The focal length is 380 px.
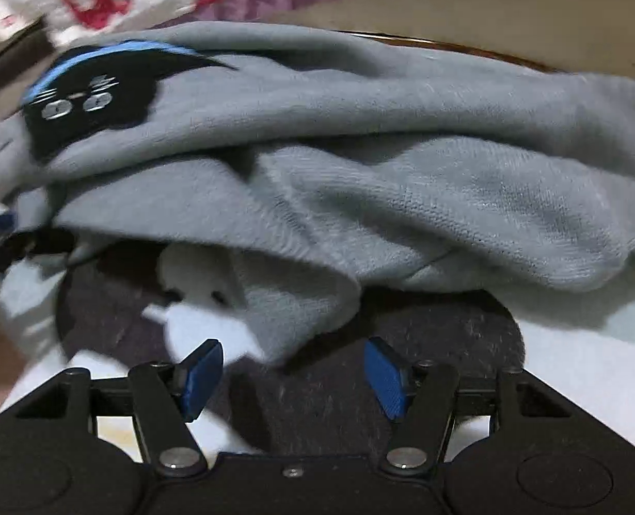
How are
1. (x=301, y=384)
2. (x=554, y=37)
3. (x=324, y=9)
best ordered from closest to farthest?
1. (x=301, y=384)
2. (x=554, y=37)
3. (x=324, y=9)

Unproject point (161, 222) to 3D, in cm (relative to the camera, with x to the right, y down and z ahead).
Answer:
(-7.0, -1.6, 16.2)

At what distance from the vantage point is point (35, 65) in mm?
448

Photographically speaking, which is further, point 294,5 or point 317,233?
point 294,5

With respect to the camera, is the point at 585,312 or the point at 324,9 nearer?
the point at 585,312

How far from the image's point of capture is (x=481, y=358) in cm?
15.3

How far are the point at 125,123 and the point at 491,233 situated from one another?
0.630 ft

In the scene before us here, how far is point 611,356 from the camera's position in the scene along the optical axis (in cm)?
15.1

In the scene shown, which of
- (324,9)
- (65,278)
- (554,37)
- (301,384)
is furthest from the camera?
(324,9)

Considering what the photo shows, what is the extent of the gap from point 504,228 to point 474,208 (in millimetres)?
16

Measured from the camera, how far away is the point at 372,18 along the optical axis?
0.37 meters

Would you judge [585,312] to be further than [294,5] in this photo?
No

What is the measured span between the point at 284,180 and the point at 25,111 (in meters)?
0.17

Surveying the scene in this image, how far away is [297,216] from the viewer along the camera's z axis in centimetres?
16.1

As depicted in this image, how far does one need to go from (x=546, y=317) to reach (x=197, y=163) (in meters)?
0.19

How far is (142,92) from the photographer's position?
196mm

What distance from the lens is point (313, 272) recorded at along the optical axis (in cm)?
15.6

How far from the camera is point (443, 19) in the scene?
1.103 ft

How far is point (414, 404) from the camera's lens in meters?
0.08

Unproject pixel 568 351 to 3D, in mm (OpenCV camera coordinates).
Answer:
(123, 45, 154)

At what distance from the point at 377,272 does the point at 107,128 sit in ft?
0.53

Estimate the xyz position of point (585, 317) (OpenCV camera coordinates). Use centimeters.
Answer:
(14.1, 3.1, 16.3)

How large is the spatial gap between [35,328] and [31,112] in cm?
13.7
